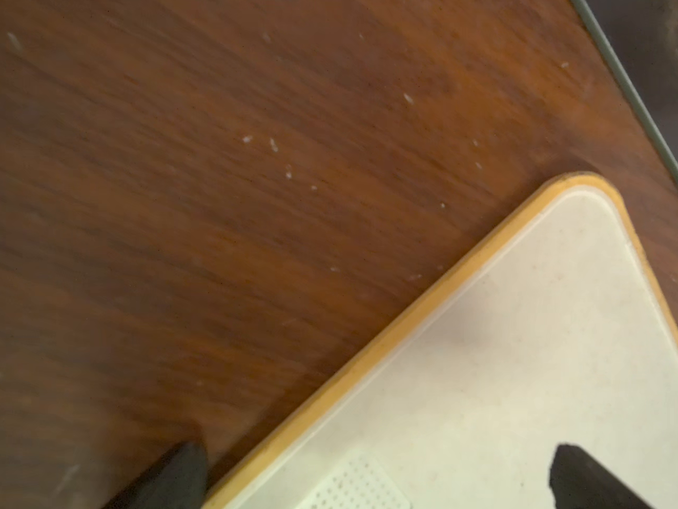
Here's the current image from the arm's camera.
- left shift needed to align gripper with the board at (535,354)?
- No
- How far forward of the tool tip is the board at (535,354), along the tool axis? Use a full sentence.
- Moving straight along its axis, the tool tip reaches the level of the board at (535,354) after 3.7 cm.
